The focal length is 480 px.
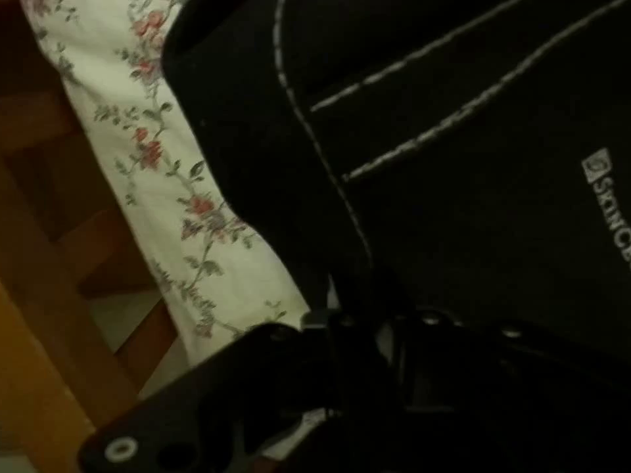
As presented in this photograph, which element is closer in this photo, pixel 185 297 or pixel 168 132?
pixel 168 132

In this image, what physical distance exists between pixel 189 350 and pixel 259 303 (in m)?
0.099

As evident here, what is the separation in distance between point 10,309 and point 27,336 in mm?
19

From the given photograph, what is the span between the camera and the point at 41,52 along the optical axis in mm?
339

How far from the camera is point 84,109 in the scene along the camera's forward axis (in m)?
0.330

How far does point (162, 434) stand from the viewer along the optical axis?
0.279 ft

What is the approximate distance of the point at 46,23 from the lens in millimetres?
306

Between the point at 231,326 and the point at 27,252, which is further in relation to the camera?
the point at 231,326

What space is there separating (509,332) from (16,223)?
0.280 metres

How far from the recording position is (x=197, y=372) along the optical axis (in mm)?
104

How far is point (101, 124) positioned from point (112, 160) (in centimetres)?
2.8

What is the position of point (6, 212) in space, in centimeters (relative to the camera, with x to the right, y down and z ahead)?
(-18.3, -1.4, 27.4)

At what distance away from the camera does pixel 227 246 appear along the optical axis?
1.075ft

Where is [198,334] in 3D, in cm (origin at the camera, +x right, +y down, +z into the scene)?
(-9.3, 7.8, 37.6)

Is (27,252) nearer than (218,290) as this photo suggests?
Yes

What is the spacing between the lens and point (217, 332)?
365 millimetres

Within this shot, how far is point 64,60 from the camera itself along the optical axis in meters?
0.314
